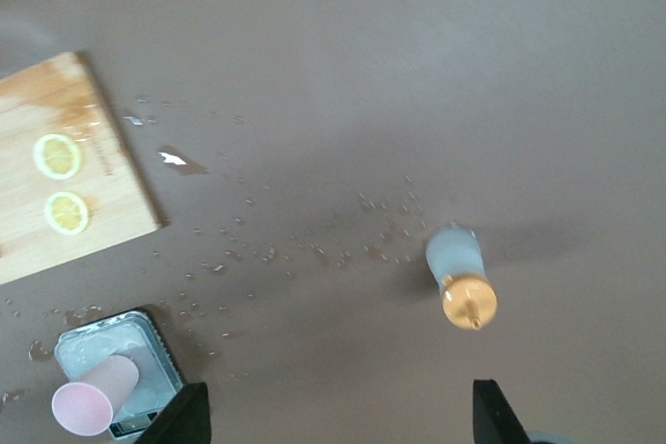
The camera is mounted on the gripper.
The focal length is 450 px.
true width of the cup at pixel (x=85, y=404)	70 mm
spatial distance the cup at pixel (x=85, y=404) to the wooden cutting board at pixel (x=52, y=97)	380 mm
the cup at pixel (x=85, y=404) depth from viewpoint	537 mm
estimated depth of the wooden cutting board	552 mm
